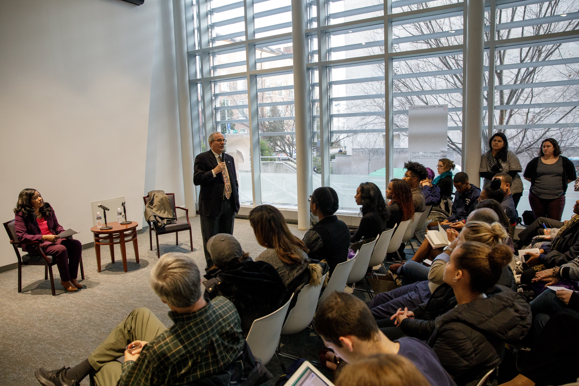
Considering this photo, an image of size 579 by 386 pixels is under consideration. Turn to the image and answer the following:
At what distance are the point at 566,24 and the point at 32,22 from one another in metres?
7.42

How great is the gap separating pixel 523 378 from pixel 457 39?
5.24 m

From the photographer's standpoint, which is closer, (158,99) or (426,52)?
(426,52)

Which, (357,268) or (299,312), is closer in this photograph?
(299,312)

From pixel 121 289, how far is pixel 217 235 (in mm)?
2614

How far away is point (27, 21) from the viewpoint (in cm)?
521

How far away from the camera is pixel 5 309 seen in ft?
12.7

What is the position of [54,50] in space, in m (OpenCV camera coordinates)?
(-3.46, -2.10, 5.54)

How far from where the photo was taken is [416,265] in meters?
3.17

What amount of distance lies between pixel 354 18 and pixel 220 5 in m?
2.99

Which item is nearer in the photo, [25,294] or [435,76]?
[25,294]

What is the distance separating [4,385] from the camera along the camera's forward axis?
8.58ft

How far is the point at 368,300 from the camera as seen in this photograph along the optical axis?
3.74 m

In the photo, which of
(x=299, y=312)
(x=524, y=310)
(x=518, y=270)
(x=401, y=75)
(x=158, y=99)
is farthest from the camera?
(x=158, y=99)

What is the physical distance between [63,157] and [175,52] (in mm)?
3345

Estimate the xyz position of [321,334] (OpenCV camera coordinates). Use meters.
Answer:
(0.12, 0.53, 1.39)

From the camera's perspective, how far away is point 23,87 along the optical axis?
5188 millimetres

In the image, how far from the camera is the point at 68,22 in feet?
18.6

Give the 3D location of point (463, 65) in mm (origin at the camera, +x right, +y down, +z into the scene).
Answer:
(2631, -1934, 5695)

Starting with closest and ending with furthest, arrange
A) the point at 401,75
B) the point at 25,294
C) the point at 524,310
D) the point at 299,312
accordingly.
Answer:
the point at 524,310, the point at 299,312, the point at 25,294, the point at 401,75

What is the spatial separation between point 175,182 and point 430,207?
520 centimetres

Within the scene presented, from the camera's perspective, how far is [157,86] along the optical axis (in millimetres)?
7457

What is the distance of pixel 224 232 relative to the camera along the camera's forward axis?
4.70 m
